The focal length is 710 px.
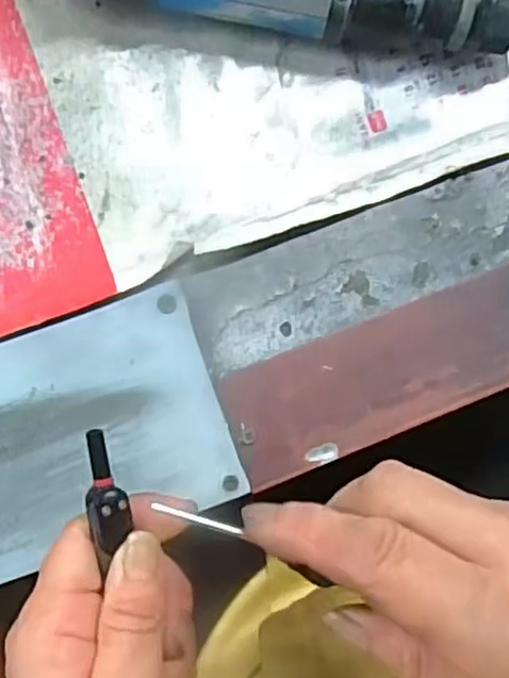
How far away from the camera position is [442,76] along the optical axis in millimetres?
312

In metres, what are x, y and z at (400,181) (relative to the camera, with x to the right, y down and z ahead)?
(0.063, -0.068, 0.307)

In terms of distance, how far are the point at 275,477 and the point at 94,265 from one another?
0.387 ft

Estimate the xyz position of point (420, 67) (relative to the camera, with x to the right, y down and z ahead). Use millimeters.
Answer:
(72, -119, 312)

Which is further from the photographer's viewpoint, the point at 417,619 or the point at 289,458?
the point at 289,458

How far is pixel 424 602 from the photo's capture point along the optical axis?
179mm

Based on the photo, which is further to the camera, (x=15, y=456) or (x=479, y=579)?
(x=15, y=456)

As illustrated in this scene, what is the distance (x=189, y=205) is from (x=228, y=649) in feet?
0.757

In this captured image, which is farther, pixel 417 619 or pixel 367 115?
pixel 367 115

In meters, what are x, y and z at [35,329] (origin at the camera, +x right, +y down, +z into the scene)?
(-0.092, -0.004, 0.295)

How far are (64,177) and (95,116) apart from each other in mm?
30

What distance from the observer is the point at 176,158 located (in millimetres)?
307

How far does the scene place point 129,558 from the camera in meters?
0.245

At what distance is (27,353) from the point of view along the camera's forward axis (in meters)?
0.293

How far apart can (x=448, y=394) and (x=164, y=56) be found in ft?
0.627

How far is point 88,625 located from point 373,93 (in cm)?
24.1

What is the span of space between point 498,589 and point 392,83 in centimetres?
21.9

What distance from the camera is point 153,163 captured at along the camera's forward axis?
0.307 meters

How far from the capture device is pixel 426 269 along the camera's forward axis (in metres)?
0.308

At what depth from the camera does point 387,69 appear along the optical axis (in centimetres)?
31.2

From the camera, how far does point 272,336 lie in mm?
305
